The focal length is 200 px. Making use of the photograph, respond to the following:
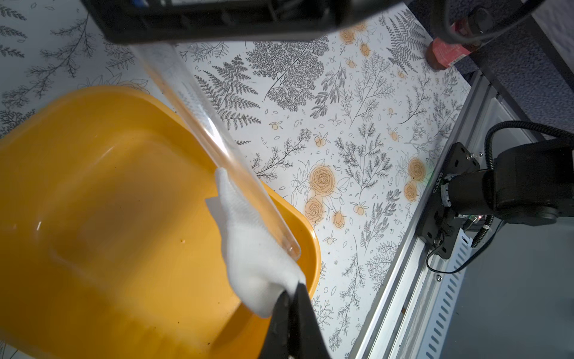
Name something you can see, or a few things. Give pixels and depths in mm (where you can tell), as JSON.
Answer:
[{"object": "yellow tray", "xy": [93, 186], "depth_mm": 191}, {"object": "white cloth", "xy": [254, 249]}]

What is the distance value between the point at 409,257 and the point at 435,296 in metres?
0.071

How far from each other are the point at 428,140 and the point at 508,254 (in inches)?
10.20

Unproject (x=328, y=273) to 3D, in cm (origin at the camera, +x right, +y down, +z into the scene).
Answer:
(5.0, 11.4, 25.9)

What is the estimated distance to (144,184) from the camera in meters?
0.205

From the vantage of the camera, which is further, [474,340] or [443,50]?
[443,50]

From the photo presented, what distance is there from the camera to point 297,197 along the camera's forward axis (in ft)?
0.861

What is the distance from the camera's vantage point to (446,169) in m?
0.356

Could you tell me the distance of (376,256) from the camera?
0.287 m

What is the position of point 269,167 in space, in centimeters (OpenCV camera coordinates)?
(-2.5, -1.3, 25.6)

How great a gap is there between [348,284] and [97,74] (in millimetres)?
368

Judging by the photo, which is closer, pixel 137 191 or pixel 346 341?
pixel 137 191

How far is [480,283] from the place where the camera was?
34.5cm

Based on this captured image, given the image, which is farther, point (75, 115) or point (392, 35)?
point (392, 35)

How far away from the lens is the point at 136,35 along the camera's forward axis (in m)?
0.069

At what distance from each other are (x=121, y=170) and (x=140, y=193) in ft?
0.089

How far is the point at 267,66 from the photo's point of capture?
279mm

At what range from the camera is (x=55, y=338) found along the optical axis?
0.131 metres
